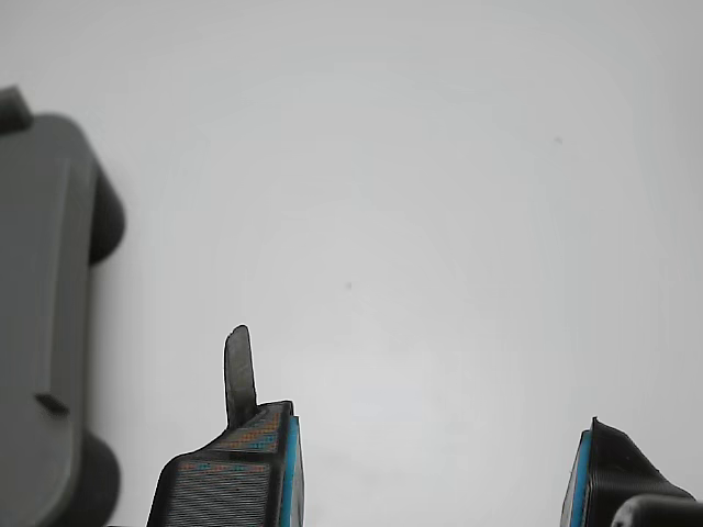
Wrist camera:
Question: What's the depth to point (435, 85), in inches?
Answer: 14 in

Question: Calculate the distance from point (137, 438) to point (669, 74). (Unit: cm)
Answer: 31 cm

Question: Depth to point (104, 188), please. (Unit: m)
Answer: 0.30 m

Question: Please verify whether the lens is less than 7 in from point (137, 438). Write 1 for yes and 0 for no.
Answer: 0

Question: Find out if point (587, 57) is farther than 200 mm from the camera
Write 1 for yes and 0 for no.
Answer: 1

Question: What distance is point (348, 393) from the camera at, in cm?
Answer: 29 cm

